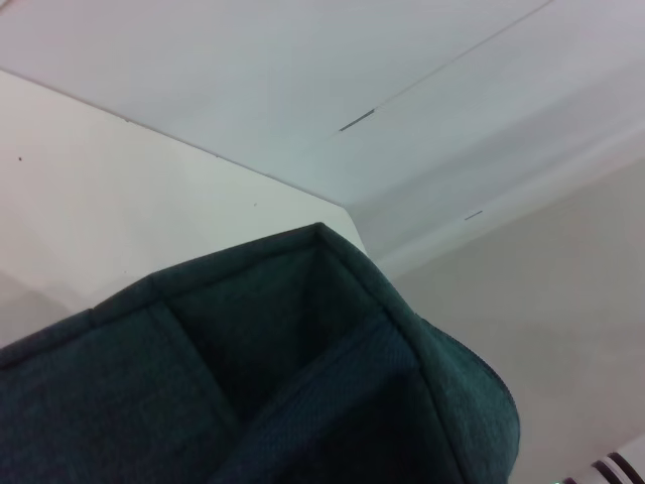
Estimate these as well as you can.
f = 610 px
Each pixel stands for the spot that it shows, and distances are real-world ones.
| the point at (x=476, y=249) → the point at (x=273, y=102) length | 985 mm. |
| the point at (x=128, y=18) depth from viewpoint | 389 mm. |
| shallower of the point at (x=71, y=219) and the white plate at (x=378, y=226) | Not in view. |
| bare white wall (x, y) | (x=252, y=81) |
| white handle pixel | Not in the image. |
